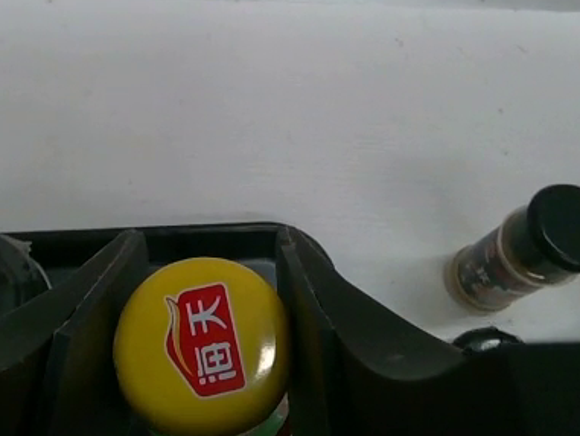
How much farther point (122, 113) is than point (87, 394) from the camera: 288 millimeters.
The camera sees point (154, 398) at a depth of 104 millimeters.
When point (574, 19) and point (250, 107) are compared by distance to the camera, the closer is point (250, 107).
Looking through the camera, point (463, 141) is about 405 millimeters away.
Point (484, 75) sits 426 millimeters from the camera.
